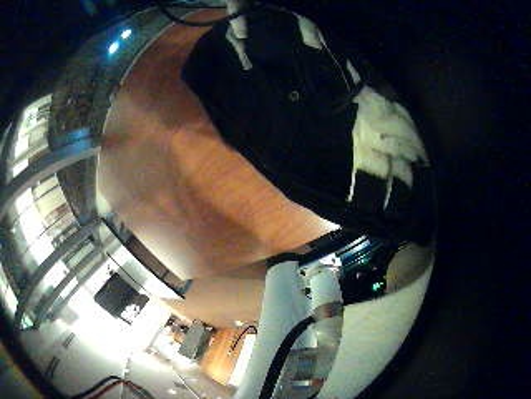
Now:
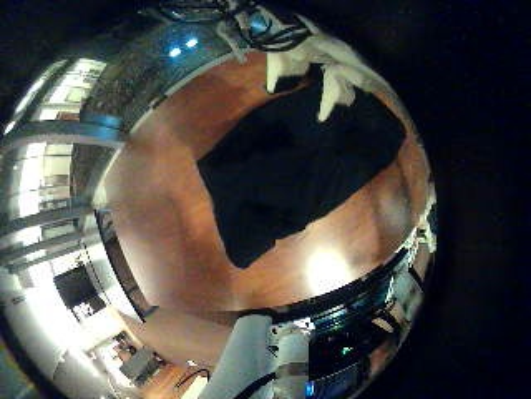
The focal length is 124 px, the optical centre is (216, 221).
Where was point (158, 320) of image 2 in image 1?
[197, 291]
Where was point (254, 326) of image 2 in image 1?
[284, 273]
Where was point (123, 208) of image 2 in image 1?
[127, 204]
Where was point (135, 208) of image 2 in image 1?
[137, 198]
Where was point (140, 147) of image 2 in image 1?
[116, 140]
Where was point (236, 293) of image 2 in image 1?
[256, 243]
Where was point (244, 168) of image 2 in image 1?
[225, 116]
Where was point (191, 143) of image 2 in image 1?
[164, 113]
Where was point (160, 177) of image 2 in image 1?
[147, 158]
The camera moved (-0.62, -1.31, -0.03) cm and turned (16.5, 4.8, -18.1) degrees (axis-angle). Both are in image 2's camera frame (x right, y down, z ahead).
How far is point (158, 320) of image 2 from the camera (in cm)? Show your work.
Same point in image 1: (197, 291)
Lens distortion: too large to triangulate
Depth ≈ 189.8 cm
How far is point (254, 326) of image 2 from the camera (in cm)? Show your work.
Same point in image 1: (284, 273)
Lens distortion: too large to triangulate
Depth ≈ 83.8 cm
